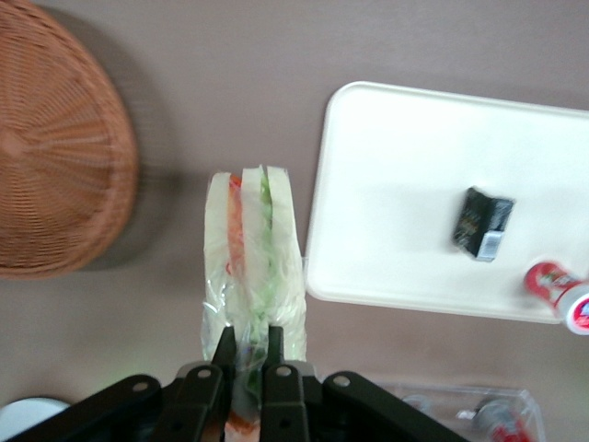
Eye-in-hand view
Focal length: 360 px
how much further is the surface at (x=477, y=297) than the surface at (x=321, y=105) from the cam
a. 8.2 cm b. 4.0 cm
a

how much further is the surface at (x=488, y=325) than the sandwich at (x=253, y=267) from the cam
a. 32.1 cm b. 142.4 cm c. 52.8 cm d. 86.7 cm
a

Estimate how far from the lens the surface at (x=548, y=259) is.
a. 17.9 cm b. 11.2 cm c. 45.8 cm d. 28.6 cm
c

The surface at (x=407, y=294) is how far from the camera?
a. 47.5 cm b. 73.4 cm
a

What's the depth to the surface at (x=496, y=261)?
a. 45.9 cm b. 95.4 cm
a

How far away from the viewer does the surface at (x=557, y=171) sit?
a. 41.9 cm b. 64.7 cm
a

